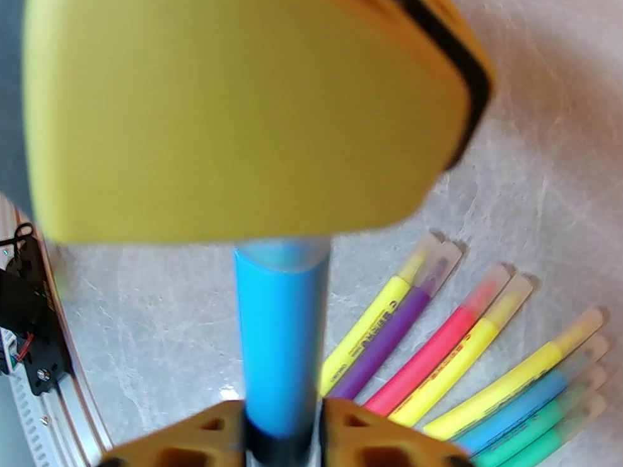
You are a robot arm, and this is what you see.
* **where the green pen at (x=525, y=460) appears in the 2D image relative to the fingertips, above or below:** below
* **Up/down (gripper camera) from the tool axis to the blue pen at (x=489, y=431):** down
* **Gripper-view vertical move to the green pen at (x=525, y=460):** down
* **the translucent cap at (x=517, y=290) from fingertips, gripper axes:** right: 149 mm, down: 70 mm, forward: 115 mm
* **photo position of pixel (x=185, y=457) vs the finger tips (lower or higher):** lower
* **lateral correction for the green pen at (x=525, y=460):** right
